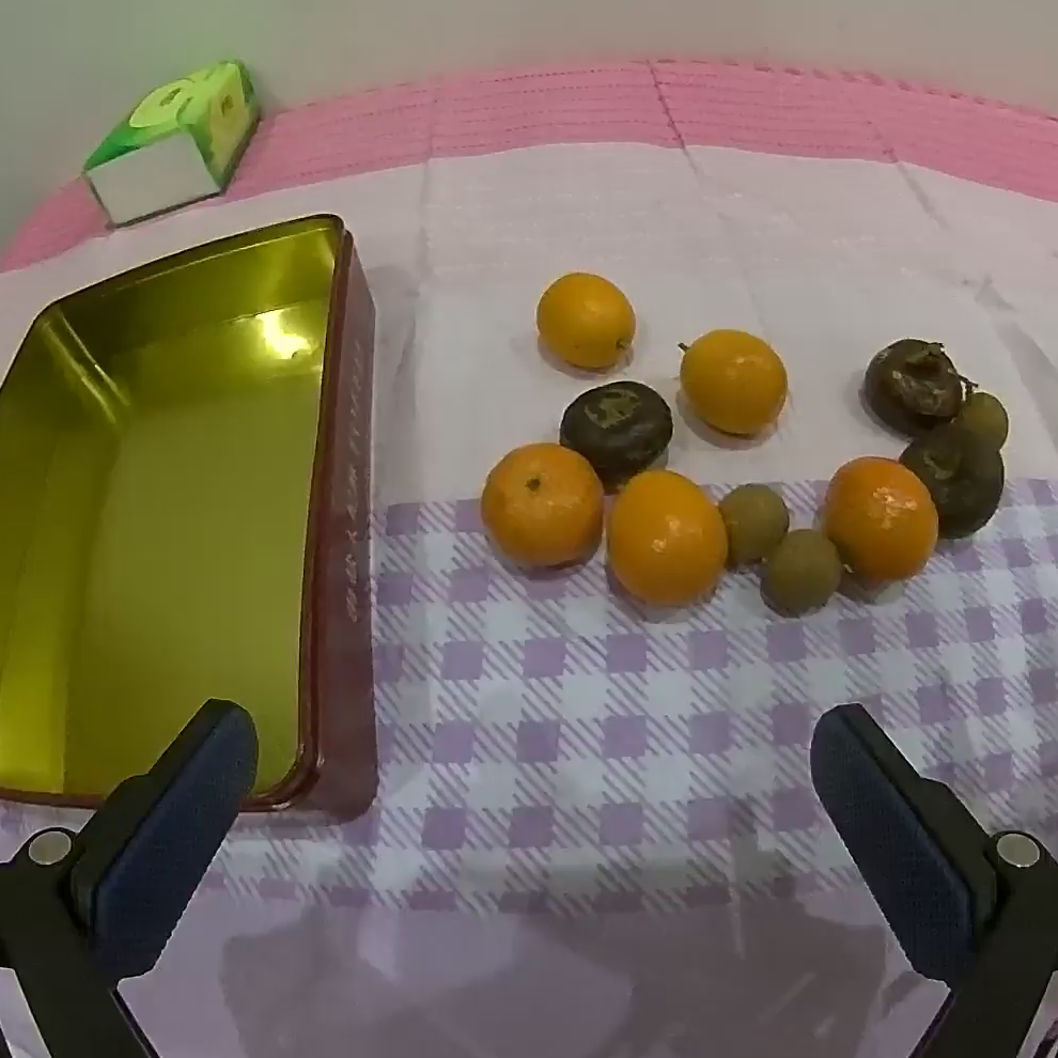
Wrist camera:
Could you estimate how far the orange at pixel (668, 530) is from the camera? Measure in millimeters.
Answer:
185 mm
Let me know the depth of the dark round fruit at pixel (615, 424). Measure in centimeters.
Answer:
21.6 cm
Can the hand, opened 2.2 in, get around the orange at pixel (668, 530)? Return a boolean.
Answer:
true
